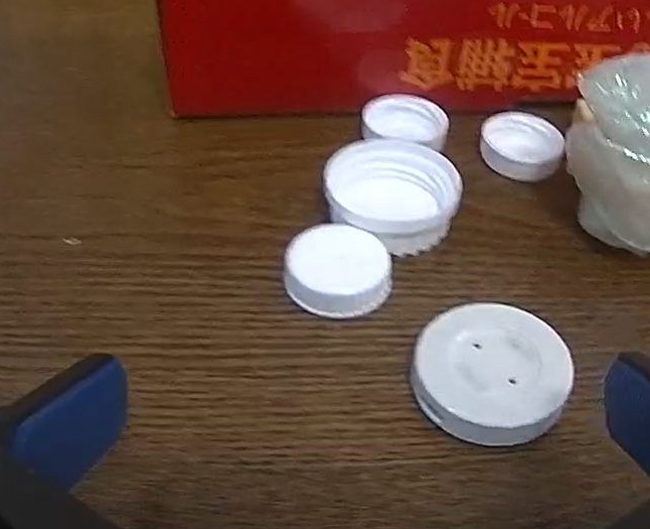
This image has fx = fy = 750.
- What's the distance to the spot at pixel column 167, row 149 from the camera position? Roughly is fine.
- About 27 cm.
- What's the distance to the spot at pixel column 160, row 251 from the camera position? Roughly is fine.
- About 23 cm.
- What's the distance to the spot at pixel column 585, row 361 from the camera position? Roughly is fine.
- About 20 cm.
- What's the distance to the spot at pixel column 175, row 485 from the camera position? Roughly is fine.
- About 17 cm.
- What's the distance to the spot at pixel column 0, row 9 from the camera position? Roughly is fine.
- About 36 cm.
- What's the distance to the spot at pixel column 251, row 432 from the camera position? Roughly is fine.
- About 18 cm.
